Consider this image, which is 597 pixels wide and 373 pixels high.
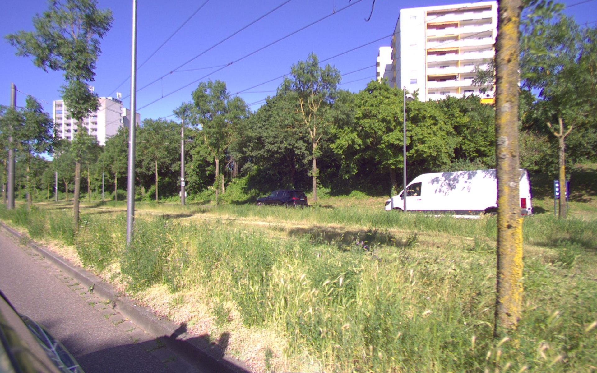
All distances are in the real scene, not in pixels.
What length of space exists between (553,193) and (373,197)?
1750 cm

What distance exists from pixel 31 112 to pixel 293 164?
24.4 metres

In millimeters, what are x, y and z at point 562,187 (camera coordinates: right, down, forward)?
(9371, 73, 10809)

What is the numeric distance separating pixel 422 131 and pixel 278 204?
13126 millimetres

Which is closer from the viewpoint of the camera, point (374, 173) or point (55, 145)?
point (55, 145)

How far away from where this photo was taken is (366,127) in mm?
31015

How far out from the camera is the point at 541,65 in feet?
6.32

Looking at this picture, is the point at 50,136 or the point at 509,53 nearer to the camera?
the point at 509,53

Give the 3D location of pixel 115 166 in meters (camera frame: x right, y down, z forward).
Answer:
(-21.04, -2.17, 36.54)

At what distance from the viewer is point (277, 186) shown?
40.3m

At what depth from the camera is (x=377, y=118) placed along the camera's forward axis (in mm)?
24655

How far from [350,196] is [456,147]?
454 inches

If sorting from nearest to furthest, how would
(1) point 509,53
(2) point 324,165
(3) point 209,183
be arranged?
(1) point 509,53 < (2) point 324,165 < (3) point 209,183

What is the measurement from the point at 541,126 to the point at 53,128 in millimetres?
39545

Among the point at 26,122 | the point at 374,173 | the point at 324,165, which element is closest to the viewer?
the point at 26,122

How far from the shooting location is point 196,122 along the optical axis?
929 inches

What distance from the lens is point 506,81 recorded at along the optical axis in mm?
2033

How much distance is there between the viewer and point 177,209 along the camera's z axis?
75.8ft

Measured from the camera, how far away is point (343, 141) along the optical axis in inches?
1043

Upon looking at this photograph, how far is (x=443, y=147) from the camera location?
23720 millimetres

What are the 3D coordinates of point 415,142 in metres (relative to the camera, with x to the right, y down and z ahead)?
(11.42, -3.95, 29.15)

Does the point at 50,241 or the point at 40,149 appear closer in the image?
the point at 50,241

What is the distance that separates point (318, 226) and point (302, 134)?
68.6 feet
